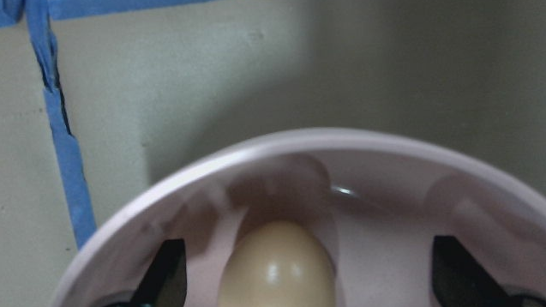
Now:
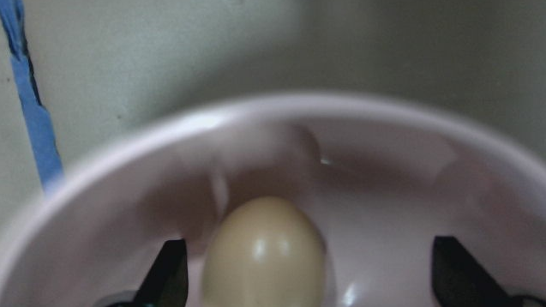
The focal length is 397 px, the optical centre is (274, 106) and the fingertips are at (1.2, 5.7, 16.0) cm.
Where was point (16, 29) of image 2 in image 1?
[50, 63]
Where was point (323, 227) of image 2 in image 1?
[333, 249]
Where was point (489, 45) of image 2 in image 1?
[496, 76]
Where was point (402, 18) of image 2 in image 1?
[412, 51]
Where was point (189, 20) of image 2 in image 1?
[212, 54]
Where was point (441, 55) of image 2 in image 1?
[450, 86]
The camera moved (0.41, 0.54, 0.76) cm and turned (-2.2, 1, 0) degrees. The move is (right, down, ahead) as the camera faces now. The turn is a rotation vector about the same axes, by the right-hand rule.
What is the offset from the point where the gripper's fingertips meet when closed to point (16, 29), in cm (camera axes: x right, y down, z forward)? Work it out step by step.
In image 1: (50, 63)
Lens distortion: small
Without the rotation = (50, 63) rotated by (2.2, -1, 0) degrees = (40, 47)
Disparity in x = 40 - 16 = 24 px
Pixels from centre = 40 - 274 = -234 px
Depth = (focal length × move right - pixels from centre × move ahead) / disparity = (397 × 0.41 - (-234) × 0.76) / 24 = (162.77 - (-177.84)) / 24 = 340.61 / 24 = 14.2 cm
Right of the camera = (x - centre x) × depth / focal length = (16 - 274) × 14.2 / 397 = -9.2 cm
Down from the camera = (y - centre y) × depth / focal length = (29 - 106) × 14.2 / 397 = -2.8 cm
Offset = (right, down, depth) - fingertips = (-9.2, -2.8, 14.2) - (1.2, 5.7, 16.0) = (-10.4, -8.5, -1.8) cm
Between the fingers? no
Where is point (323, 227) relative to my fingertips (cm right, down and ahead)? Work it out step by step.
In image 1: (333, 249)
Lens distortion: small
Without the rotation = (333, 249) rotated by (2.2, -1, 0) degrees = (325, 232)
Disparity in y = 232 - 227 = 5 px, too small to triangulate
Depth by eye ≈ 15.7 cm
Right of the camera = (x - centre x) × depth / focal length = (323 - 274) × 15.7 / 397 = 1.9 cm
Down from the camera = (y - centre y) × depth / focal length = (227 - 106) × 15.7 / 397 = 4.8 cm
Offset = (right, down, depth) - fingertips = (1.9, 4.8, 15.7) - (1.2, 5.7, 16.0) = (0.7, -0.9, -0.3) cm
Between the fingers? yes
